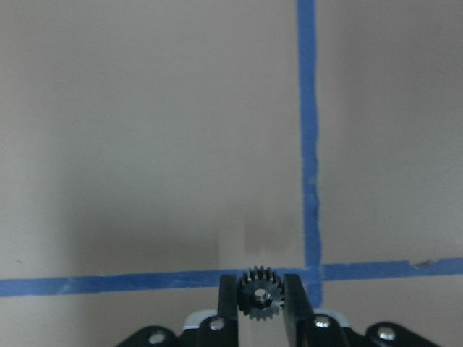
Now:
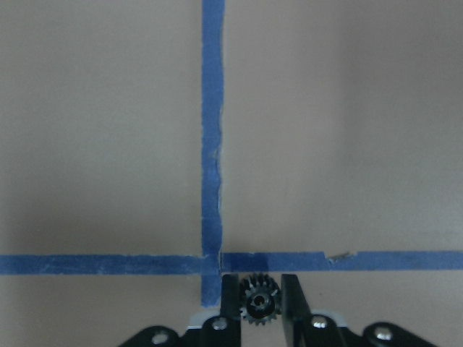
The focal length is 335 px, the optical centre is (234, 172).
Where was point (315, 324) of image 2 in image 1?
on the gripper
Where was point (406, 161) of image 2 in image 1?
out of view
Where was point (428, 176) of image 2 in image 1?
out of view
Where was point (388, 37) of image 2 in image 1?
out of view
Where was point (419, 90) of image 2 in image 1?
out of view
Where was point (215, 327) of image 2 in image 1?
on the gripper
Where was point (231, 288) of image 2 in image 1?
on the gripper
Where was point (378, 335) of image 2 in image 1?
on the gripper
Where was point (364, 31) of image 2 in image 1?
out of view
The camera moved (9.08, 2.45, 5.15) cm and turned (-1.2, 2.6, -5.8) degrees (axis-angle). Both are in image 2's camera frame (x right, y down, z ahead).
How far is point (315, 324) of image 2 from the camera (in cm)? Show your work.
Match in image 1: it moves with the camera, so can't triangulate
Depth by eye ~ 11.2 cm
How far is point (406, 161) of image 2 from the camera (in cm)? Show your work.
Match in image 1: out of view, so can't triangulate
Depth by eye ~ 16.0 cm
